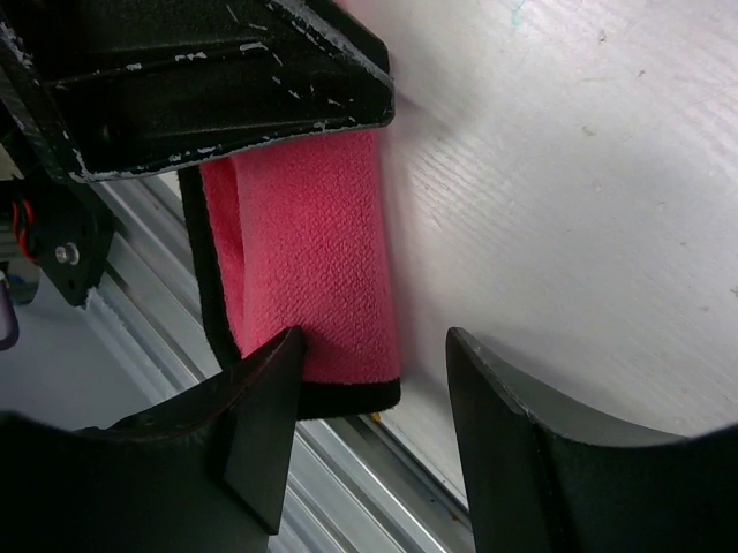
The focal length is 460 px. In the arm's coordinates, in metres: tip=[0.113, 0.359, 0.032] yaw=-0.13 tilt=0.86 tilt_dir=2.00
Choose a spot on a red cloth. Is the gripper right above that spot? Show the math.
Red cloth: pixel (293, 204)
Spot straight below the gripper: (380, 335)
Gap right in the picture: about -0.025 m
Gap up in the picture: about 0.043 m
Picture right, in the arm's axes = (cos(yaw), sin(yaw)) = (cos(-0.13), sin(-0.13)) = (0.992, -0.130)
Picture up, in the arm's axes = (-sin(yaw), cos(yaw)) = (0.130, 0.992)
Move = gap right * picture right + gap up * picture up = -0.025 * (0.992, -0.130) + 0.043 * (0.130, 0.992) = (-0.019, 0.046) m
Target = tip + move = (0.113, 0.359) + (-0.019, 0.046) = (0.094, 0.405) m
Length of the move = sqrt((-0.019)^2 + 0.046^2) = 0.050 m
Lined up (within 0.02 m)? 0.050 >= 0.02, so no
